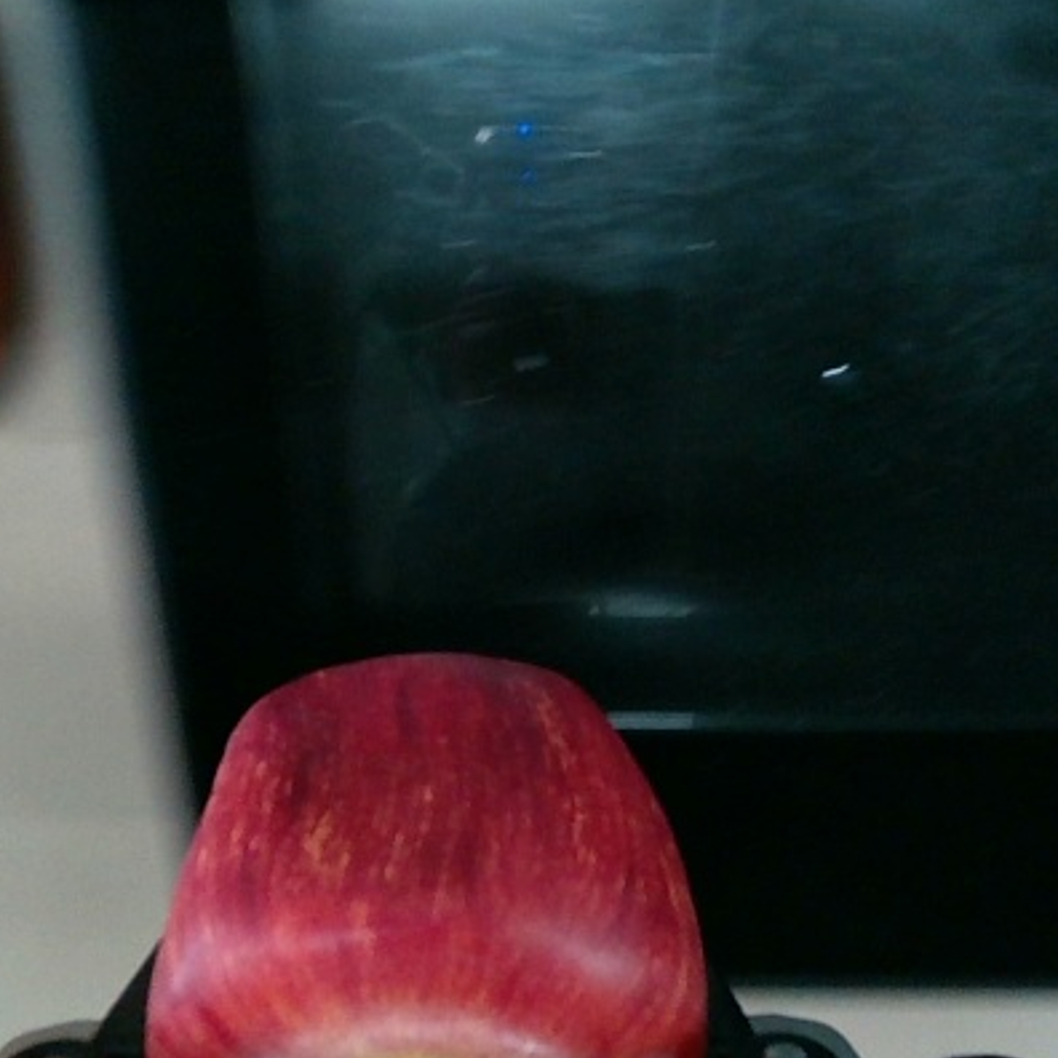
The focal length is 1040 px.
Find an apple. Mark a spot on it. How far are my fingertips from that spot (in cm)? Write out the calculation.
Where the fingertips would meet: at (437, 953), depth ≈ 16.4 cm
Apple: at (431, 976), depth ≈ 10.3 cm
Ahead = object depth - fingertip depth = 10.3 - 16.4 = -6.1 cm
Right of the fingertips ≈ 0.3 cm
Down from the fingertips ≈ -2.1 cm
Distance = √(ahead² + right² + down²) = √((-6.1)² + 0.3² + (-2.1)²) = 6.5 cm
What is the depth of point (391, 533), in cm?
29.9
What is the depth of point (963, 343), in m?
0.272
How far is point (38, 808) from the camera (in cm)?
34.8
